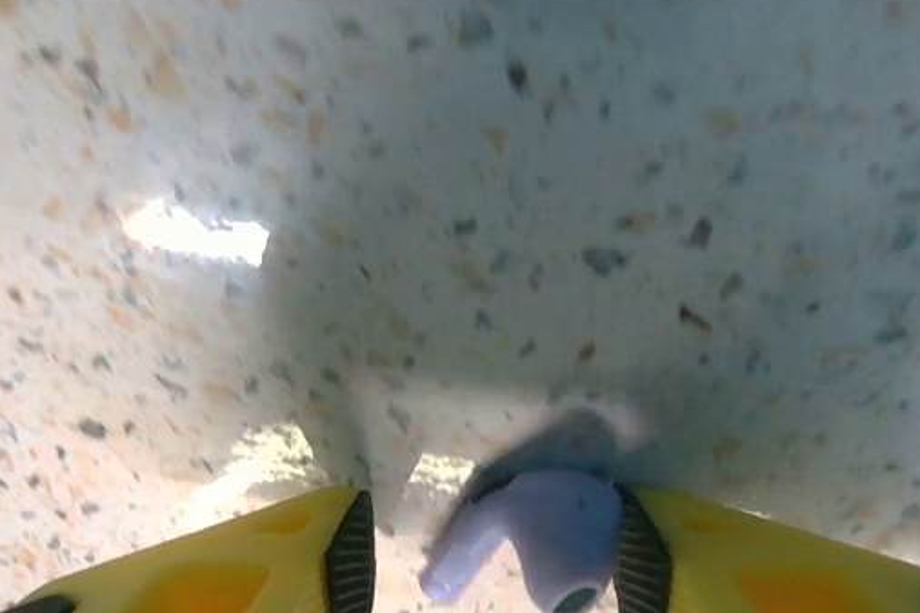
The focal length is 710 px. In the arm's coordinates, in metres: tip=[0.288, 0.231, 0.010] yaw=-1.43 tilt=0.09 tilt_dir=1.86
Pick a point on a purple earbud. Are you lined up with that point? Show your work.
Purple earbud: at (544, 532)
Spot straight below the gripper: (493, 521)
Error right in the image ≈ 0.007 m
Error up in the image ≈ 0.004 m
Image right, in the arm's axes = (cos(yaw), sin(yaw)) = (cos(-1.43), sin(-1.43)) = (0.140, -0.990)
Image up, in the arm's axes = (-sin(yaw), cos(yaw)) = (0.990, 0.140)
Move = error right · image right + error up · image up = 0.007 · (0.140, -0.990) + 0.004 · (0.990, 0.140) = (0.005, -0.006) m
New position = tip + move = (0.288, 0.231) + (0.005, -0.006) = (0.293, 0.225) m
Length of the move = √(0.005² + (-0.006)²) = 0.008 m
Lined up (within 0.02 m)? 0.008 < 0.02, so yes
